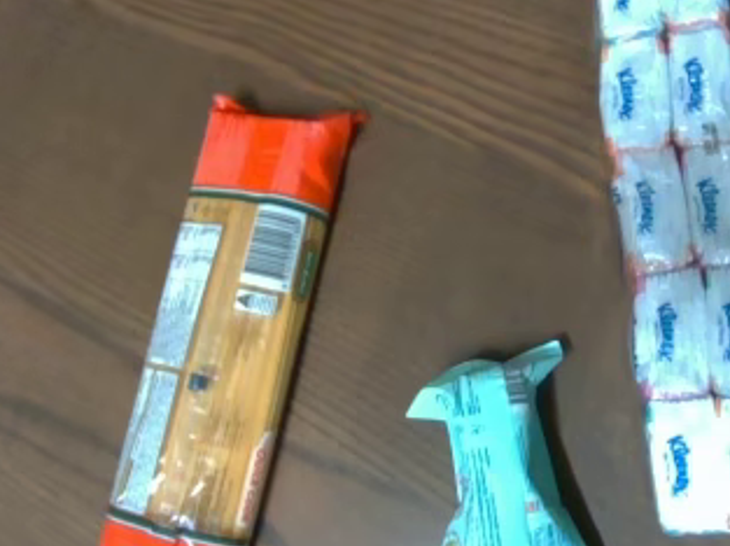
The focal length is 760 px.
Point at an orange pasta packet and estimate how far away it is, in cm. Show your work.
Pixel: (248, 253)
Edge pixels: (148, 357), (286, 391)
Apparent size = sqrt((286 - 148)^2 + (391 - 357)^2) = 142 px
Actual size ≈ 7.8 cm
Distance = focal length * actual size / apparent size = 760 * 7.8 / 142 = 41.7 cm
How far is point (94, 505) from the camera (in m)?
0.44
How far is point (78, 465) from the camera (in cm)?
44.8
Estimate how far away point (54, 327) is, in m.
0.47
